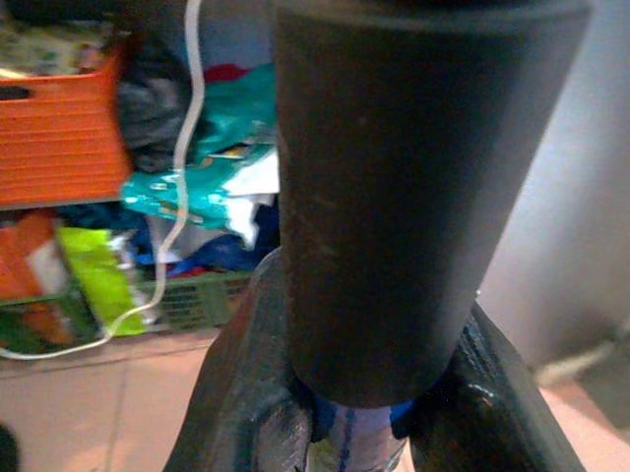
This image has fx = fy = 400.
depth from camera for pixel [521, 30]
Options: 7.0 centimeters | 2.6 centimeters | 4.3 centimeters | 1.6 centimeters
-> 4.3 centimeters
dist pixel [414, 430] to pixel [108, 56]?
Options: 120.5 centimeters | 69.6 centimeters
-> 69.6 centimeters
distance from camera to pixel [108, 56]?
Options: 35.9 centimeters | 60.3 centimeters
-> 60.3 centimeters
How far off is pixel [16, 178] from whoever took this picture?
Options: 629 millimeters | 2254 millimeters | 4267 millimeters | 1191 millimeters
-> 629 millimeters
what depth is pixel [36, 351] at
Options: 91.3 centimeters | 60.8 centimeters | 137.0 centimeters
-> 91.3 centimeters
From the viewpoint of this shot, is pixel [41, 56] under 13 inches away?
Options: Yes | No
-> No
